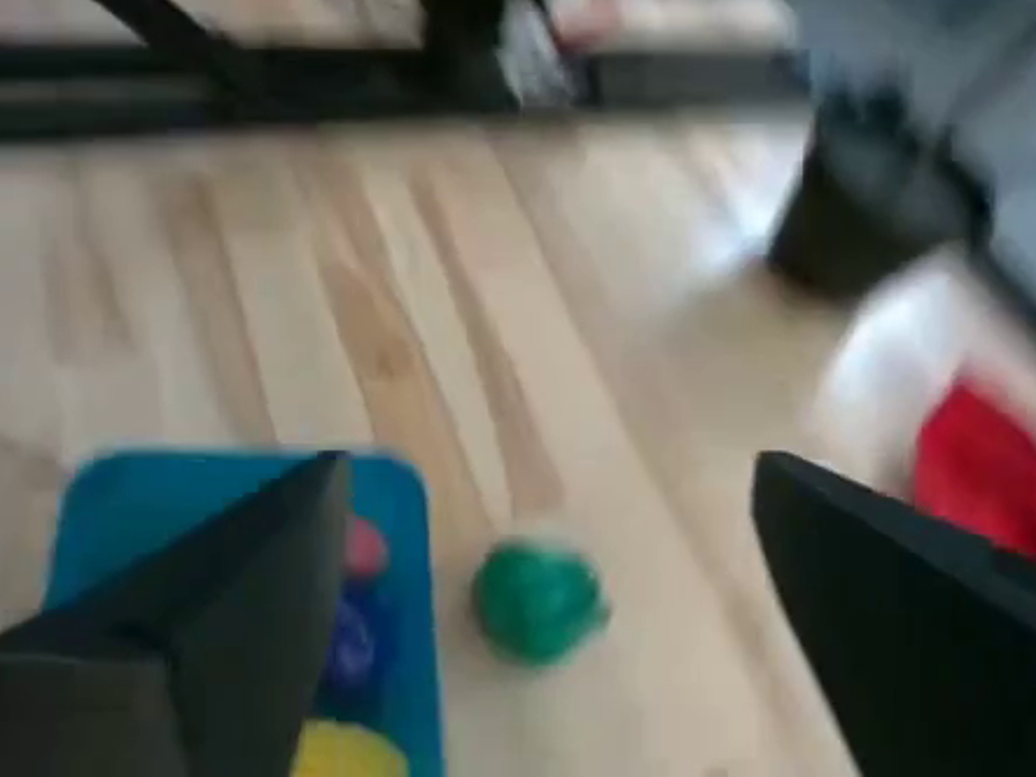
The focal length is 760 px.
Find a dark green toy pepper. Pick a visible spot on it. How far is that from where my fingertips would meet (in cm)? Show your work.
Where the fingertips would meet: pixel (573, 485), depth ≈ 10.9 cm
Dark green toy pepper: pixel (537, 598), depth ≈ 30.2 cm
Forward = object depth − fingertip depth = 30.2 − 10.9 = 19.3 cm
Right of the fingertips ≈ 0.4 cm
Down from the fingertips ≈ 7.8 cm
Distance = √(forward² + right² + down²) = √(19.3² + 0.4² + 7.8²) = 20.8 cm
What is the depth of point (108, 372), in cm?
35.0
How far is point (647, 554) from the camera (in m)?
0.368
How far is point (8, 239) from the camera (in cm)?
37.6
